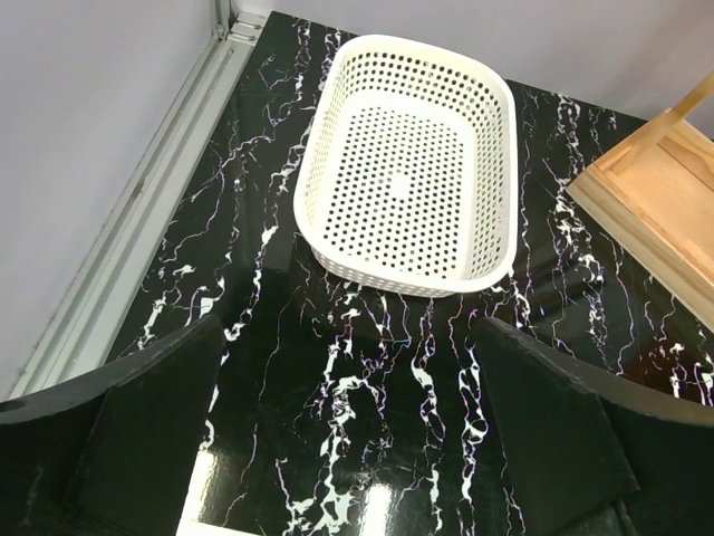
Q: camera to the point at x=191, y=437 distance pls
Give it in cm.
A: The point at x=191, y=437 is at a depth of 11.8 cm.
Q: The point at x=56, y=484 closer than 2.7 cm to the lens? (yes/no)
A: No.
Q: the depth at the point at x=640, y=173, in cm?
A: The camera is separated from the point at x=640, y=173 by 66.5 cm.
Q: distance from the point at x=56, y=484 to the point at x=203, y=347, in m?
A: The real-world distance between the point at x=56, y=484 and the point at x=203, y=347 is approximately 0.063 m.
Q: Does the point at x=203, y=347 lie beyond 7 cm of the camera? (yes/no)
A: Yes.
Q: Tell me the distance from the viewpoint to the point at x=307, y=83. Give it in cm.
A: In this image, the depth of the point at x=307, y=83 is roughly 63.8 cm.
